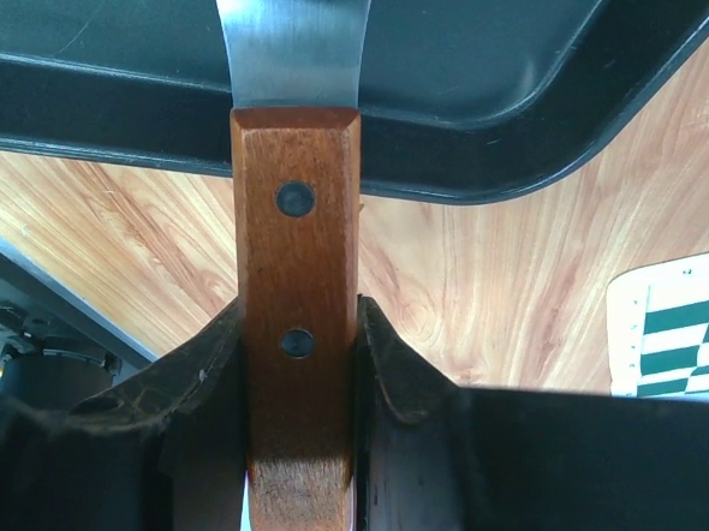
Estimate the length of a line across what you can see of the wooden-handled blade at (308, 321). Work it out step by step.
True size: about 2.2 cm
Endpoints: (244, 321), (355, 321)
Apparent size = 355 - 244 = 111 px
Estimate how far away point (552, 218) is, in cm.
23.0
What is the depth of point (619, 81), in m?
0.14
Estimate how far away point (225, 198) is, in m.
0.21
